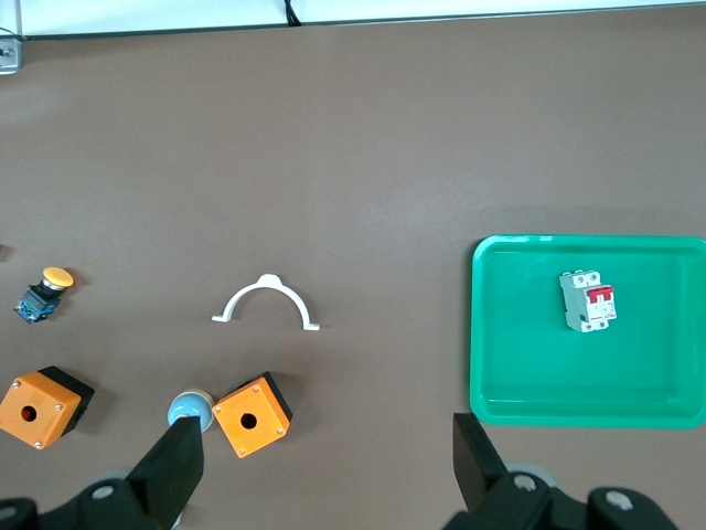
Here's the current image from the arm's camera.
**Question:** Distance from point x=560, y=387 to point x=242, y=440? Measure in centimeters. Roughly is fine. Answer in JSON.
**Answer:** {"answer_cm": 45}

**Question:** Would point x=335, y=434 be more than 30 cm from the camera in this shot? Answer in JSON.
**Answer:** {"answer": true}

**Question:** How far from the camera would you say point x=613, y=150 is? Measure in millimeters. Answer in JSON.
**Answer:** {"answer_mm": 596}

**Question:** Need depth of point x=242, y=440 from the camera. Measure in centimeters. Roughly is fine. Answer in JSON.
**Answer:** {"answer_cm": 56}

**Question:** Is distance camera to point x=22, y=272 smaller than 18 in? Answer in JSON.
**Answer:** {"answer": false}

